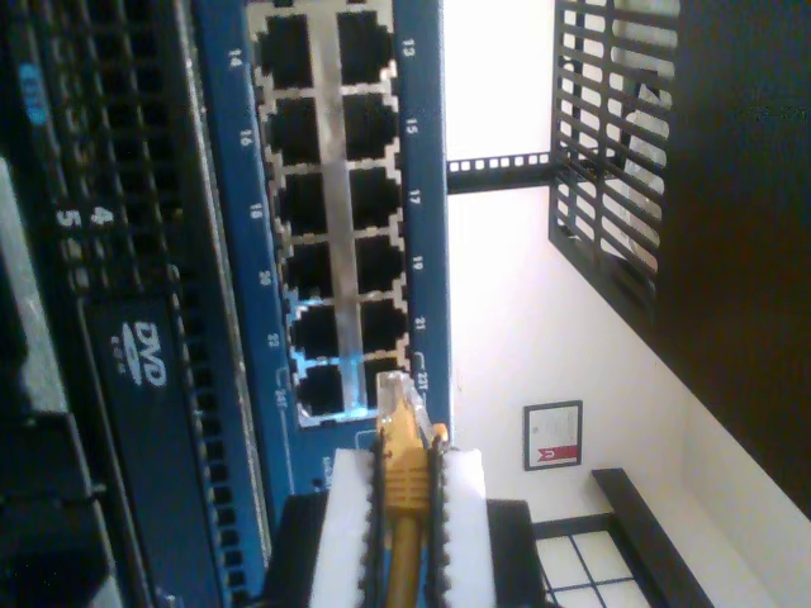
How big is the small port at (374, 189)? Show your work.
True size ≈ 1.1 cm
Endpoints: (372, 169), (378, 226)
Size in the image = √((378 − 372)² + (226 − 169)²) = 57 px
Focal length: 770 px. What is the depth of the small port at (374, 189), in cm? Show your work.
Distance = focal length × true size ÷ size in the image = 770 × 1.1 ÷ 57 = 14.9 cm
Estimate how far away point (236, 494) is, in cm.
16.3
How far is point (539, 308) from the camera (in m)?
3.644
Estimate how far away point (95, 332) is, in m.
0.142
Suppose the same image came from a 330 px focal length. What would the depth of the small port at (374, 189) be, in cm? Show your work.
Distance = focal length × true size ÷ size in the image = 330 × 1.1 ÷ 57 = 6.4 cm
